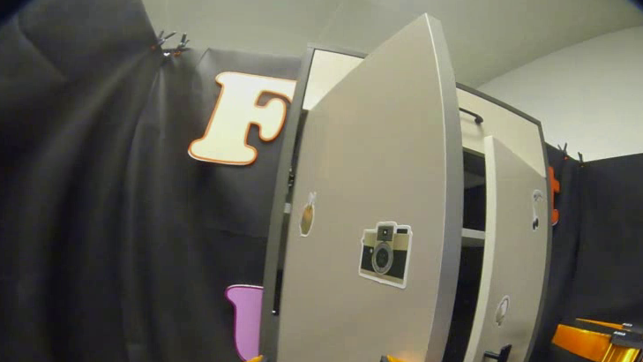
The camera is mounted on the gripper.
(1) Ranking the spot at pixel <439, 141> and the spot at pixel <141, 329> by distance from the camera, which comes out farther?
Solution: The spot at pixel <141, 329>.
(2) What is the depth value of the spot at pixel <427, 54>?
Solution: About 16.2 cm.
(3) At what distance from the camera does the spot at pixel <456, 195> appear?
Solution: About 12.6 cm.
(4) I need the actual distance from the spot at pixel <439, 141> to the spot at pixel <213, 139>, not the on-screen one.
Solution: About 58.7 cm.
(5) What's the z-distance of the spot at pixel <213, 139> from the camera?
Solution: About 62.5 cm.
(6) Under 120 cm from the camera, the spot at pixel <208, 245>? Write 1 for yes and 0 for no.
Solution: 1
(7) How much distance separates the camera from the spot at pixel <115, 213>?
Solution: About 51.7 cm.
